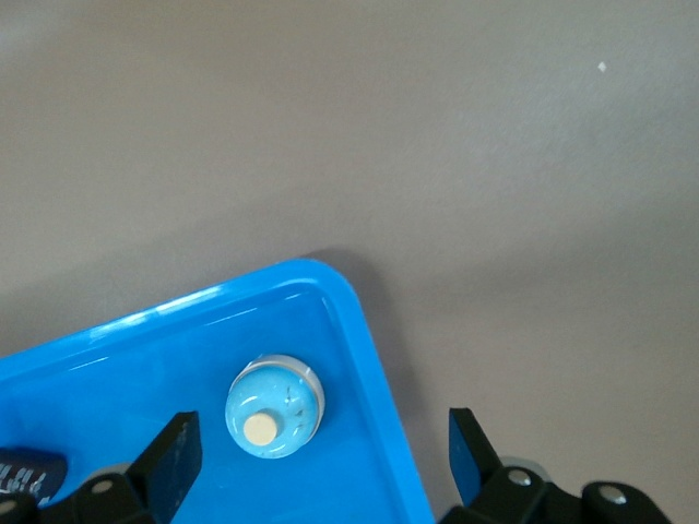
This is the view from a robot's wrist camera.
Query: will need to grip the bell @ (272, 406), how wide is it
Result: The bell @ (272, 406): about 61 mm.
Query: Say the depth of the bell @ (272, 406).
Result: That's 258 mm.
